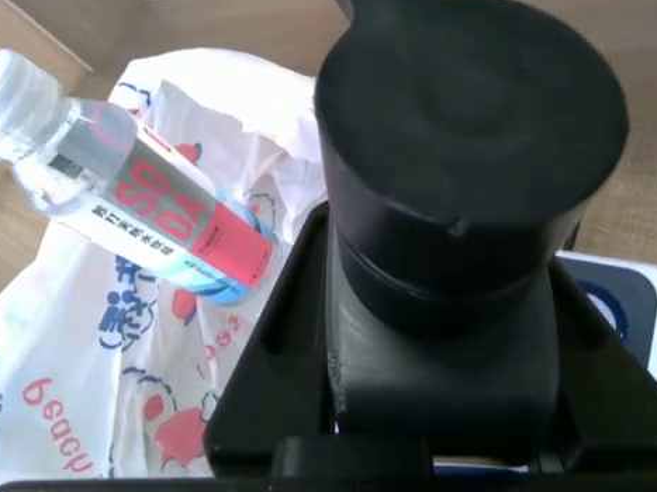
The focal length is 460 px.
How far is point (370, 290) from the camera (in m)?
0.066
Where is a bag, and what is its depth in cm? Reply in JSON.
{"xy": [73, 395], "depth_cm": 28.7}
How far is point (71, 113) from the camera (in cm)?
17.6
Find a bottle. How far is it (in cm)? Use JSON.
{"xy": [106, 177], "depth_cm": 18.5}
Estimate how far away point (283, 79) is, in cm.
28.8
